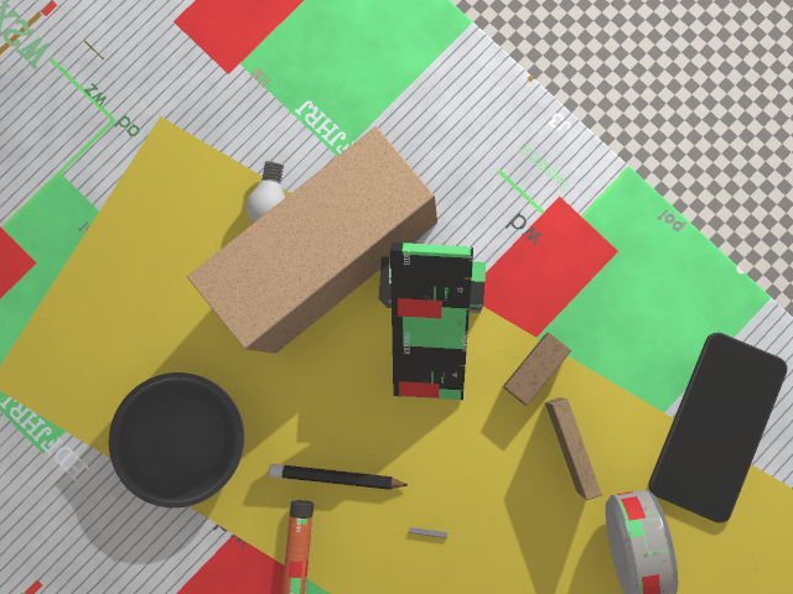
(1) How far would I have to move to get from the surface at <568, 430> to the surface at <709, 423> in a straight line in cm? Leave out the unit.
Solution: 13.2
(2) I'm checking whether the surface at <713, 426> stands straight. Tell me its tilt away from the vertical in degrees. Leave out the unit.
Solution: 90
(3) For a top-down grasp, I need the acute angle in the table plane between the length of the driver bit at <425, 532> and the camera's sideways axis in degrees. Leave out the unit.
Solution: 8
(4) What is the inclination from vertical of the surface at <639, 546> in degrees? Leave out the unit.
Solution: 76
